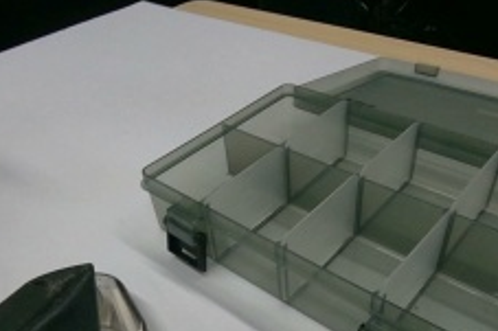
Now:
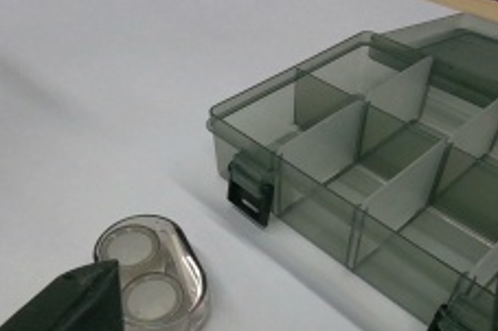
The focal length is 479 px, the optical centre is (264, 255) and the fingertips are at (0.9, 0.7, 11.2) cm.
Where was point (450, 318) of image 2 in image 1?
out of view
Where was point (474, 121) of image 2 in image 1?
[383, 155]
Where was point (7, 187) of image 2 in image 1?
out of view
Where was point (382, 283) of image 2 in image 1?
[316, 312]
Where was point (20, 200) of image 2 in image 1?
out of view
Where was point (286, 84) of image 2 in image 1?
[214, 139]
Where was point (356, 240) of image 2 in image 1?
[283, 274]
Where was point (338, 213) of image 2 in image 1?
[262, 252]
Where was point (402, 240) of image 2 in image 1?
[317, 268]
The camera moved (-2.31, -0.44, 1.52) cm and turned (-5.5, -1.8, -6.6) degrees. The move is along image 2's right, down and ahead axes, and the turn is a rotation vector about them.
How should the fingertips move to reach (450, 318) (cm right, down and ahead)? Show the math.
In image 1: out of view, so can't triangulate
Estimated depth ≈ 17.5 cm
Right of the camera = (x − centre x) × depth ÷ focal length = (450 − 264) × 17.5 ÷ 479 = 6.8 cm
Down from the camera = (y − centre y) × depth ÷ focal length = (318 − 255) × 17.5 ÷ 479 = 2.3 cm
Offset = (right, down, depth) − fingertips = (6.8, 2.3, 17.5) − (0.9, 0.7, 11.2) = (5.9, 1.6, 6.3) cm
If I closed now, would that point be between the fingertips? no
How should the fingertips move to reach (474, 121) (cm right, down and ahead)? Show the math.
In image 1: (383, 155)
Lens distortion: small
Without the rotation = (383, 155) rotated by (5.5, 1.8, 6.6) degrees = (416, 121)
Parallax in x = 416 − 474 = -58 px
Pixels from centre = 416 − 264 = 152 px
Depth = (focal length × move right − pixels from centre × move ahead) ÷ parallax = (479 × (-2.31) − 152 × 1.52) ÷ (-58) = (-1106.49 − 231.04) ÷ (-58) = -1337.53 ÷ (-58) = 23.1 cm
Right of the camera = (x − centre x) × depth ÷ focal length = (474 − 264) × 23.1 ÷ 479 = 10.1 cm
Down from the camera = (y − centre y) × depth ÷ focal length = (121 − 255) × 23.1 ÷ 479 = -6.5 cm
Offset = (right, down, depth) − fingertips = (10.1, -6.5, 23.1) − (0.9, 0.7, 11.2) = (9.2, -7.2, 11.9) cm
If I closed now, would that point be between the fingertips? no
